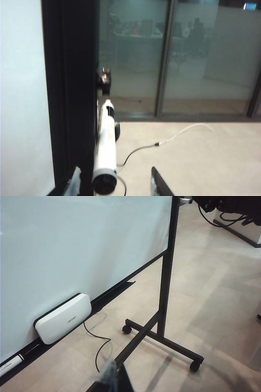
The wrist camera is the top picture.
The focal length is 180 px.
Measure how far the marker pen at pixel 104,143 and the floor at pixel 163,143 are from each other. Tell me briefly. About 1.43 m apart.
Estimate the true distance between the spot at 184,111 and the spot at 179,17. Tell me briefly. The distance is about 0.85 m.
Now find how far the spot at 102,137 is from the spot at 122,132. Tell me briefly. Looks like 1.48 m.
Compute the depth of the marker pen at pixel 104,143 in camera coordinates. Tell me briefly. The depth is 0.14 m.
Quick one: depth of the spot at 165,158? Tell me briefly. The depth is 1.36 m.
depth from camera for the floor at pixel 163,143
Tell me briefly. Roughly 1.51 m.
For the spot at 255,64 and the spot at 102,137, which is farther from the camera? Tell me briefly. The spot at 255,64 is more distant.
